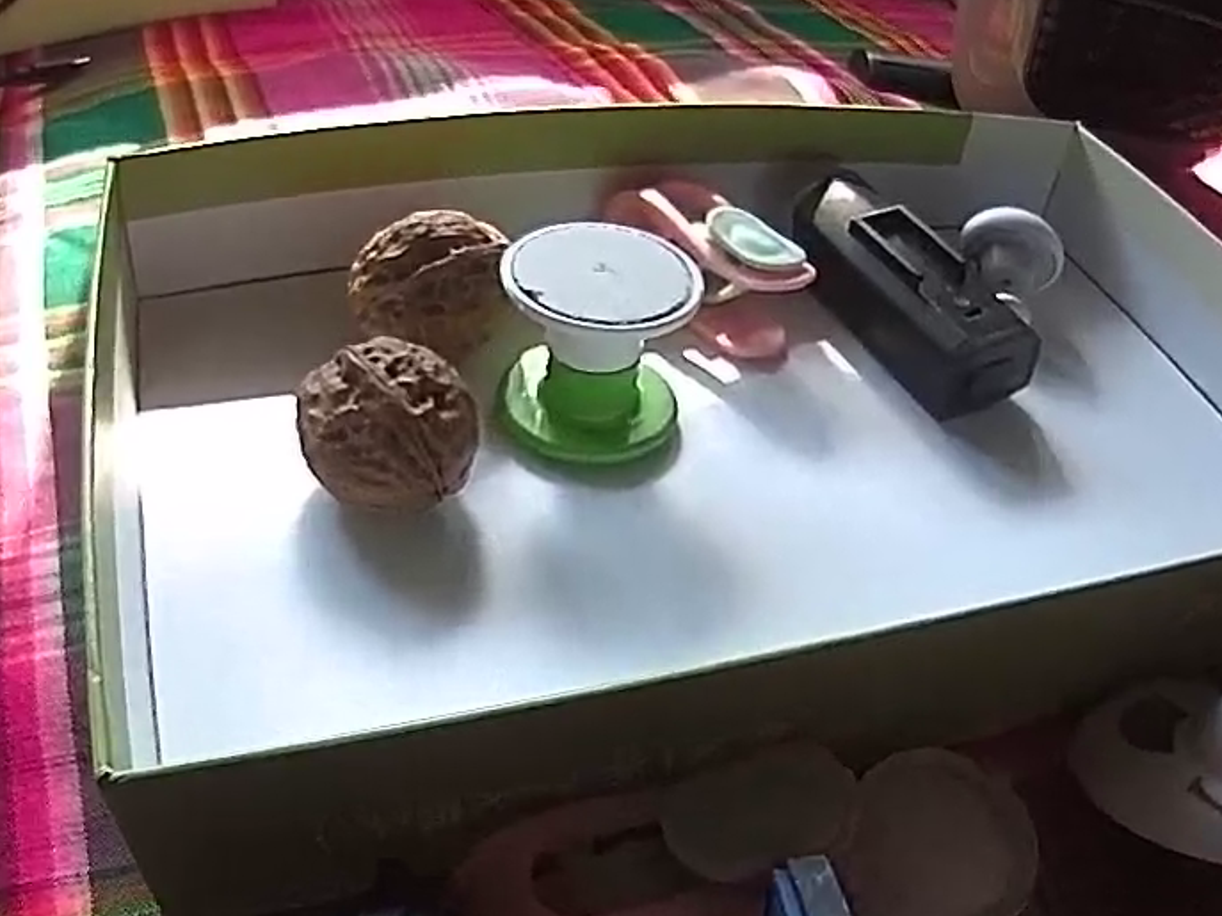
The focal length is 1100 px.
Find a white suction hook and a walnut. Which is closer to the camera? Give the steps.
White suction hook: at (1011, 248), depth ≈ 23.5 cm
Walnut: at (388, 424), depth ≈ 16.4 cm
Depths: 16.4 < 23.5
Closer: walnut
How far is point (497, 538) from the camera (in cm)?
18.0
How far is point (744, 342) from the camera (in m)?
0.221
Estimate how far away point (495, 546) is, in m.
0.178
